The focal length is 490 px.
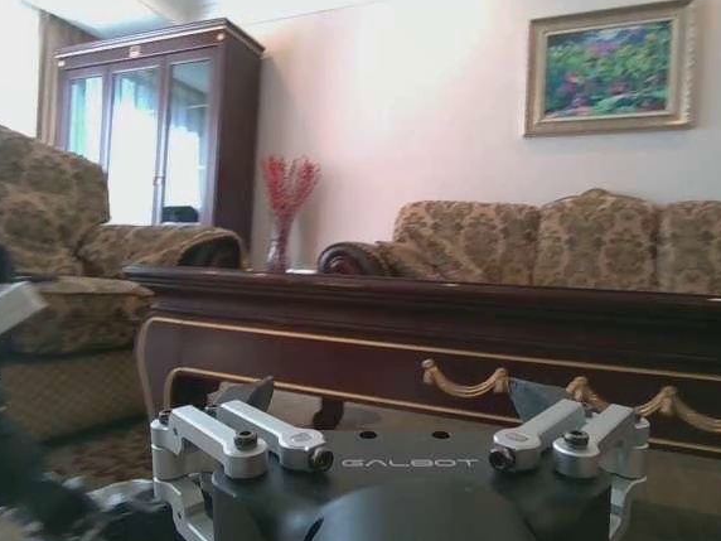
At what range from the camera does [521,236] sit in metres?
2.433

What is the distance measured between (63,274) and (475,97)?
228.6cm

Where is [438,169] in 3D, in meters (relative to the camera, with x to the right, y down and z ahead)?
(0.460, -0.598, 2.926)

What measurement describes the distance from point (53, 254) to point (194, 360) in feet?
3.402

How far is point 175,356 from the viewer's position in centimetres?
97.7

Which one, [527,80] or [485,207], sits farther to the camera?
[527,80]

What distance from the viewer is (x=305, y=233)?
10.707ft

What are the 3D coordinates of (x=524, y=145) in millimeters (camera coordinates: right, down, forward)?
(916, -695, 2731)

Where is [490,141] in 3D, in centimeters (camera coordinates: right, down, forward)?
(74.5, -73.4, 280.6)

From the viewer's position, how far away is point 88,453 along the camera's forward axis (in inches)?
51.63

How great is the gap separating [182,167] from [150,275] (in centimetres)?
250.9

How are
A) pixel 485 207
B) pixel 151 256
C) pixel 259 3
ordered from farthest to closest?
1. pixel 259 3
2. pixel 485 207
3. pixel 151 256

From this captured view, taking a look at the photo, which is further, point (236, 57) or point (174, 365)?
point (236, 57)

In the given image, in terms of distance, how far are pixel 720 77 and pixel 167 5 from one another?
348.4cm

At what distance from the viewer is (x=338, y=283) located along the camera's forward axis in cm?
79.6

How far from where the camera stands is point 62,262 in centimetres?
167.0

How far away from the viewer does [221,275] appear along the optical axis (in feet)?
2.927

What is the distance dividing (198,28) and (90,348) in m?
2.501

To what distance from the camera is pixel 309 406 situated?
1896 mm

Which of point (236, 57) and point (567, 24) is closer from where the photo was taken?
point (567, 24)

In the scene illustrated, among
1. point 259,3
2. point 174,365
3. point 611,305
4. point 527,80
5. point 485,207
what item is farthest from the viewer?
point 259,3

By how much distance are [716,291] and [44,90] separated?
4.362 m

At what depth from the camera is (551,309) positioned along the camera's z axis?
0.678 metres
